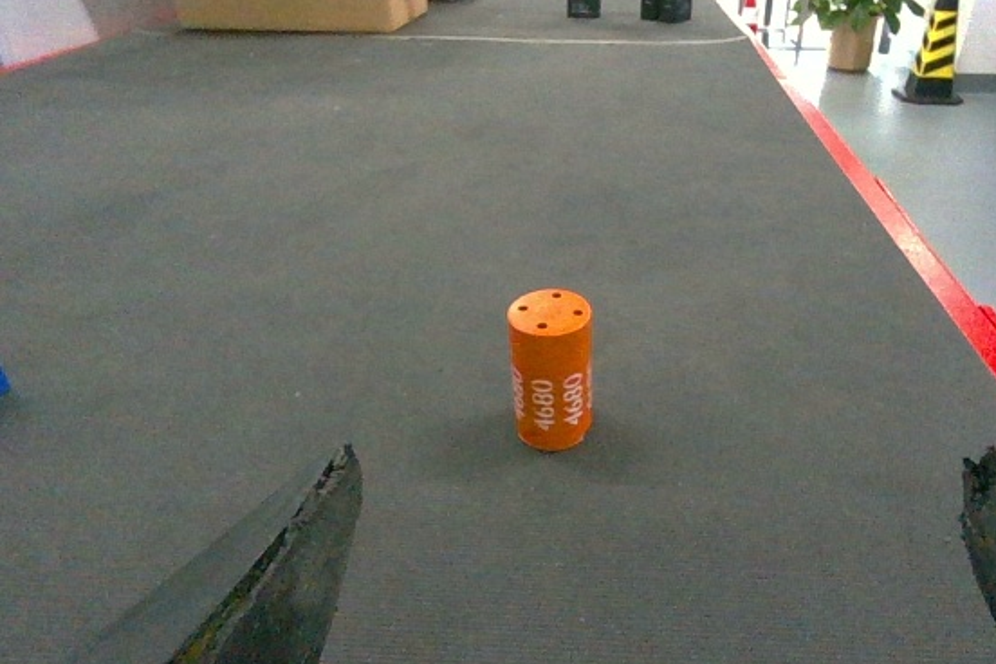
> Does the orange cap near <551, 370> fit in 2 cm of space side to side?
No.
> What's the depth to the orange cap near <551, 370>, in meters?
Around 0.375 m.
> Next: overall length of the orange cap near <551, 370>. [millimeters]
Around 91 mm.
